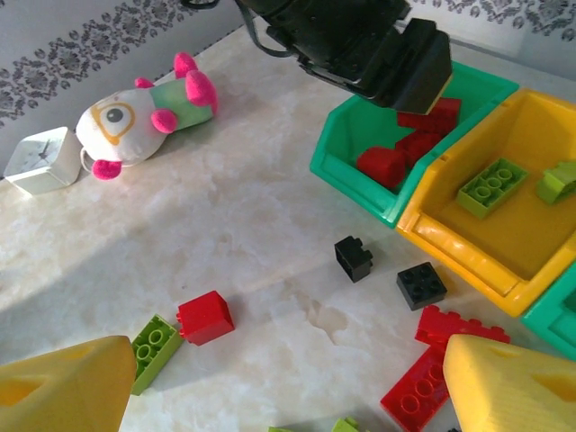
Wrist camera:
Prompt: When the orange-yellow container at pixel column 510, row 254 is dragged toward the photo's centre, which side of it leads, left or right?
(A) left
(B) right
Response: A

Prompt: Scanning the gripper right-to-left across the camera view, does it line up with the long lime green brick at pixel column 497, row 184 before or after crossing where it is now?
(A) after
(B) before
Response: B

